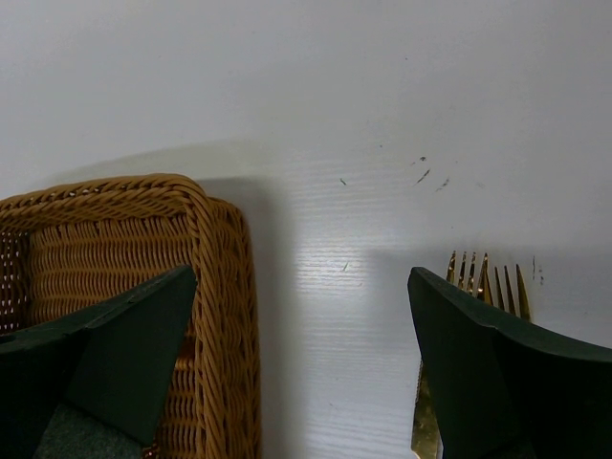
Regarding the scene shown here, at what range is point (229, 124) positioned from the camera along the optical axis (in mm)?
309

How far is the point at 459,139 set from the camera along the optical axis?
238 millimetres

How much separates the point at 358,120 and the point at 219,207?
11.7 cm

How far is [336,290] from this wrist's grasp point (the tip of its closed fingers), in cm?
12.0

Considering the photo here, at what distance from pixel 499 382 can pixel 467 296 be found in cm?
3.4

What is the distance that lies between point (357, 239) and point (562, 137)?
13.8cm

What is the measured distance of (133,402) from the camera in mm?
100

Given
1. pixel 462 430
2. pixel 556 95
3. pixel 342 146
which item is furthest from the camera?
pixel 342 146

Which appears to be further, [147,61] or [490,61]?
[147,61]

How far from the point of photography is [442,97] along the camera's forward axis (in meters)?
0.244

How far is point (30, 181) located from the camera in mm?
409

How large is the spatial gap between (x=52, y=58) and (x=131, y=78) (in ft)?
0.424

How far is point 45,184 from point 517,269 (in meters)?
0.451

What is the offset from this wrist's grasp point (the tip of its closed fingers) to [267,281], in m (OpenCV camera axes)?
(-0.030, 0.023, 0.137)

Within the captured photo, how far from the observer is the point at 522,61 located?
227 millimetres

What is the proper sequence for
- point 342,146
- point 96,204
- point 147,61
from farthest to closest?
point 147,61 > point 96,204 > point 342,146

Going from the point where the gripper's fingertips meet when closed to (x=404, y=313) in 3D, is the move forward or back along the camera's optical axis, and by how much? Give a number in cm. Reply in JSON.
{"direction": "forward", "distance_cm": 9.6}

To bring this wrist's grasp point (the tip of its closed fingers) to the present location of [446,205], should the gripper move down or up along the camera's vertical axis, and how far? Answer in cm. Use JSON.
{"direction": "up", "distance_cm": 3.3}

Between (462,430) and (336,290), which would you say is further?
(336,290)

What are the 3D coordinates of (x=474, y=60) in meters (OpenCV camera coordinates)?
(0.102, -0.106, 0.237)

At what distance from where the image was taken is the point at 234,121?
0.307 meters

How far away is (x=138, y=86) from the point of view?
0.352 m

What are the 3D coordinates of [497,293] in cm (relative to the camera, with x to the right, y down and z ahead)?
(10.9, 4.0, 22.3)

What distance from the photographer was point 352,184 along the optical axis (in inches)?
10.41

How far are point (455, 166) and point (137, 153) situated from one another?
10.99 inches

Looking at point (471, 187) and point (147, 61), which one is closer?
point (471, 187)

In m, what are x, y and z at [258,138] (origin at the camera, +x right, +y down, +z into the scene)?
(-0.044, -0.070, 0.297)
